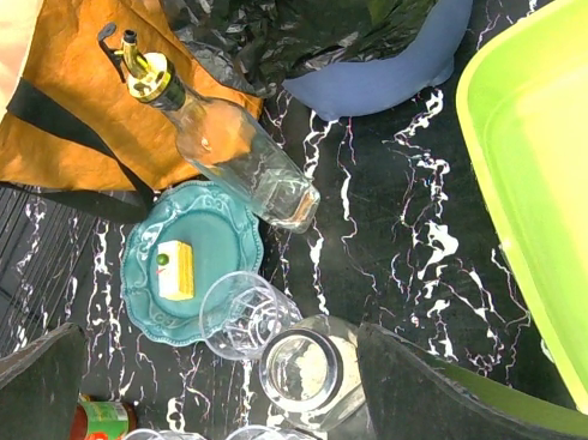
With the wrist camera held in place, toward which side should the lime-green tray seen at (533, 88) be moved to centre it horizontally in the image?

left

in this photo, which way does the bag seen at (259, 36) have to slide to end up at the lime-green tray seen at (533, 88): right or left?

right

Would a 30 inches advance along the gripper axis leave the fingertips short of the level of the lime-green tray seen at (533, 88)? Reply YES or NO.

NO

